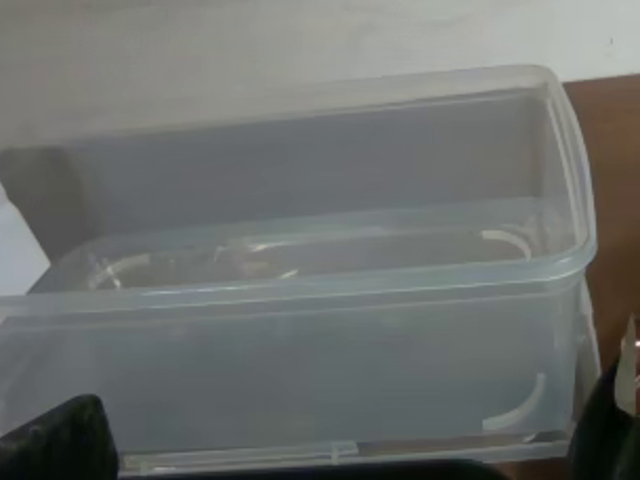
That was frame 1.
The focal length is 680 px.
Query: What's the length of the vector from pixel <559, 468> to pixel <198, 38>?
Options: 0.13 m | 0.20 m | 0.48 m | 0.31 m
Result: 0.48 m
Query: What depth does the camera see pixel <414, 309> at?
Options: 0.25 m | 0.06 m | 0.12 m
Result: 0.25 m
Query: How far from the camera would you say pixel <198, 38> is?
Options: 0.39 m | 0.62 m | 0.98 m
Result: 0.62 m
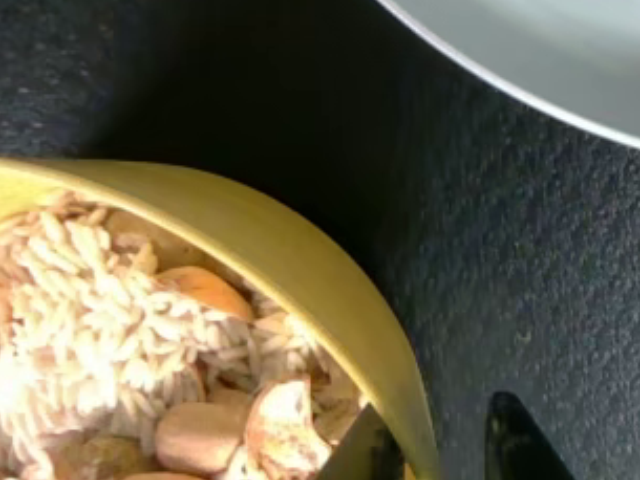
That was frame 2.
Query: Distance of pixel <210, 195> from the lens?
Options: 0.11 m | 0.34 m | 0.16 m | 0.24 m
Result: 0.11 m
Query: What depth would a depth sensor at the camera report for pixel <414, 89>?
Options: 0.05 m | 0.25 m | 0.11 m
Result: 0.11 m
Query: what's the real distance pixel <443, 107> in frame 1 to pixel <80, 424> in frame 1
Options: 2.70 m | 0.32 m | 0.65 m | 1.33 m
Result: 0.32 m
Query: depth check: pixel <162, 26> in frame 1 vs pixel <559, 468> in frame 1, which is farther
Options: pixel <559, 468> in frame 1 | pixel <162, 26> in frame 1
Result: pixel <162, 26> in frame 1
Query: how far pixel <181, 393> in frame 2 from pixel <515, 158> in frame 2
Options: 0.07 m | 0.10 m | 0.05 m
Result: 0.07 m
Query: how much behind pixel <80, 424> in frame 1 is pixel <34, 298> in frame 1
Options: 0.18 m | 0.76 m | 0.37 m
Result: 0.18 m
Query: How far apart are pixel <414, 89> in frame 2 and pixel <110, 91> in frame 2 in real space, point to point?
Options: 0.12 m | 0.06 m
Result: 0.06 m
